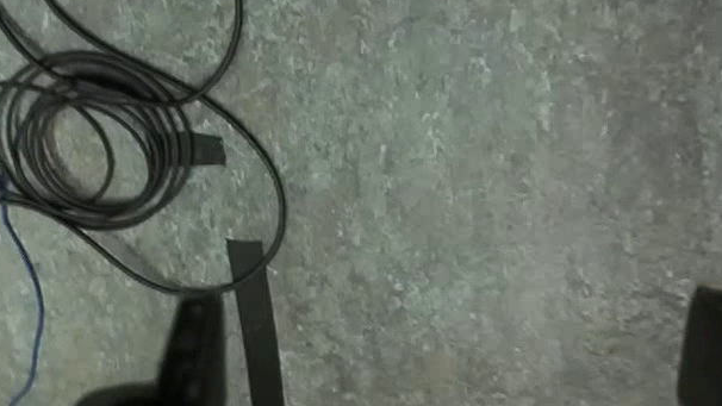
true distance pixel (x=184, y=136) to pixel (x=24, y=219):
0.269 meters
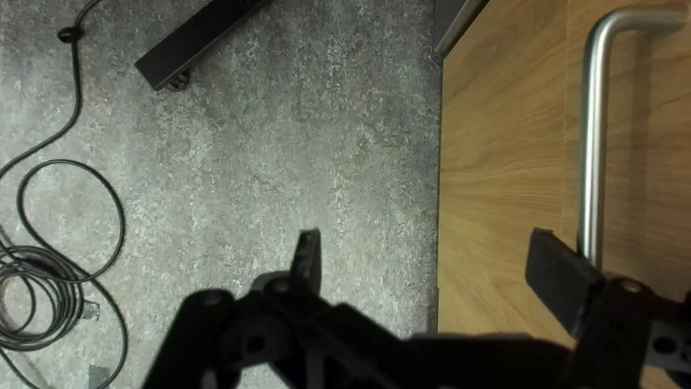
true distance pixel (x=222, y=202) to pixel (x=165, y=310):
0.285 meters
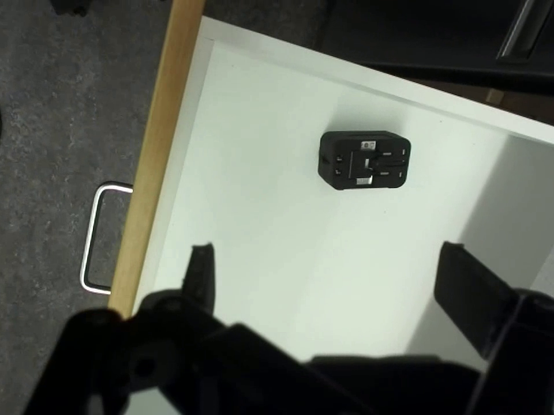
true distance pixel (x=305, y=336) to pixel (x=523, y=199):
0.283 meters
